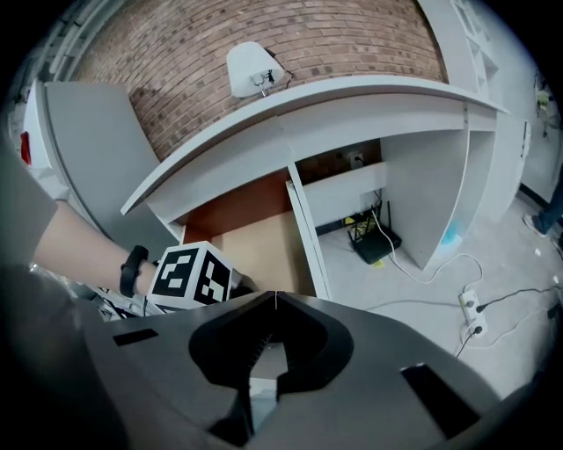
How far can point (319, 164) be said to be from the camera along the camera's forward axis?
69.4 centimetres

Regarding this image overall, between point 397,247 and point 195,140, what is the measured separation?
0.966 metres

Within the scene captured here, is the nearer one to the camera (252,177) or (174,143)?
(252,177)

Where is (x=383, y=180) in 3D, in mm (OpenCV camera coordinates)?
(589, -249, 625)

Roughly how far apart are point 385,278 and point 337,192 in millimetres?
526

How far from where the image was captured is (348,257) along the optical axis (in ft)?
2.390

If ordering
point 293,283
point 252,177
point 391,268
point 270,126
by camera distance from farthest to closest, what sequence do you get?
1. point 391,268
2. point 293,283
3. point 252,177
4. point 270,126

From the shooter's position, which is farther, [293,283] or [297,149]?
[293,283]

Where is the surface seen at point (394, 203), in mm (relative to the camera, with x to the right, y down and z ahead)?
(637, -117, 605)

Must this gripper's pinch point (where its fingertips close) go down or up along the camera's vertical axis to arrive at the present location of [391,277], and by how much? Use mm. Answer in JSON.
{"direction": "down", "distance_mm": 220}

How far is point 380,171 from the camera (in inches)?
23.52

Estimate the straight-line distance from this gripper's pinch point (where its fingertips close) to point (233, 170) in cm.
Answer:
18.2

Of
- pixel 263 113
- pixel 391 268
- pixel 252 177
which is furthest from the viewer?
pixel 391 268

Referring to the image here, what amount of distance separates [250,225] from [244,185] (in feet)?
0.452

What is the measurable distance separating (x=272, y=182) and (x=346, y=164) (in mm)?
654

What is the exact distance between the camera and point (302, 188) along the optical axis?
230 mm

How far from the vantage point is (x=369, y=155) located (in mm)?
637

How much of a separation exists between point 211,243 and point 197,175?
0.229 metres

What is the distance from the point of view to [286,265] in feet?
0.896

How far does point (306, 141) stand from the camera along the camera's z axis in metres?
0.183

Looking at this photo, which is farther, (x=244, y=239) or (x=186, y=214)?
(x=244, y=239)

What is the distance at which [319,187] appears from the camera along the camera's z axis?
0.672m

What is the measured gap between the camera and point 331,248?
0.828 metres

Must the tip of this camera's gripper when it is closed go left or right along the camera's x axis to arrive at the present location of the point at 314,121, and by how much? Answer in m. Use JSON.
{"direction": "right", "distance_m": 0.057}

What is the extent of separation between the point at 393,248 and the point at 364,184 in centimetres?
40.6

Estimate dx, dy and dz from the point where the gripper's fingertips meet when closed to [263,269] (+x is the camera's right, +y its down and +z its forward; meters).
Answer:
(-0.030, 0.047, 0.179)

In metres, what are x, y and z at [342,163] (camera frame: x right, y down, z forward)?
(0.358, -0.352, 0.684)
